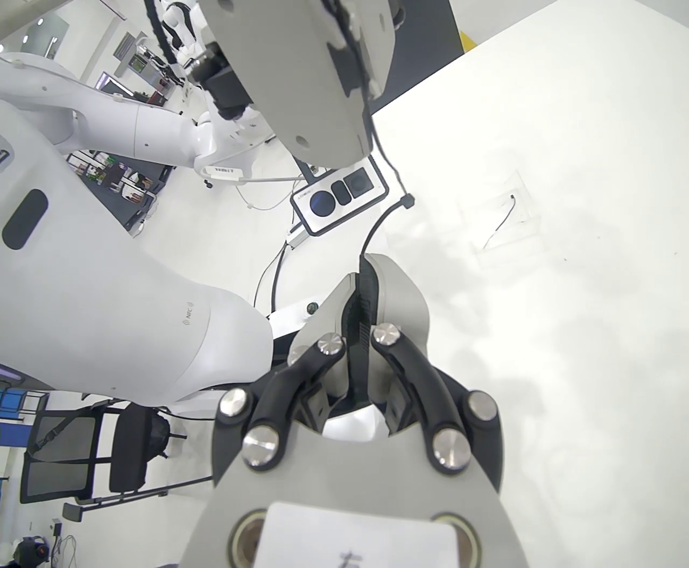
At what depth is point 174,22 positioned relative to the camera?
1548 mm

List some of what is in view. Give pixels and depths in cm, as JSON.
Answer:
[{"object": "table", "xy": [564, 160], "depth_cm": 37.5}]

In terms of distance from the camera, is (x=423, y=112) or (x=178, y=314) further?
(x=423, y=112)

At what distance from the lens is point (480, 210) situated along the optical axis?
41.3cm

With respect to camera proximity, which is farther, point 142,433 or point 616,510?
point 142,433

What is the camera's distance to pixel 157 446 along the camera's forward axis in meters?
1.548

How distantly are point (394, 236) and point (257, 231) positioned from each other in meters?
1.878

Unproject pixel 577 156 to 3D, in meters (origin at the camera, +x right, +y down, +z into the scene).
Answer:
(0.321, -0.167, 0.367)

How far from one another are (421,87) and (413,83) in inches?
52.64

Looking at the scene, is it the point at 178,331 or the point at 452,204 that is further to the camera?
the point at 452,204

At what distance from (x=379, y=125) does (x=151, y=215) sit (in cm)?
507.8

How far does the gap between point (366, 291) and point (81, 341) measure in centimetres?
36.6

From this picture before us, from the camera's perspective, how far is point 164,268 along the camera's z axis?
416 millimetres

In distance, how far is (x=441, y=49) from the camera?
1.534 m

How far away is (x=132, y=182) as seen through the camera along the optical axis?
4128mm

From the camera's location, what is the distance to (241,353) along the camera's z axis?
0.474 m

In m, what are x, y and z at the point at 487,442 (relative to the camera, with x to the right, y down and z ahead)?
(0.033, 0.043, 0.064)

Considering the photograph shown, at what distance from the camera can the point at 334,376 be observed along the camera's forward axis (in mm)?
86
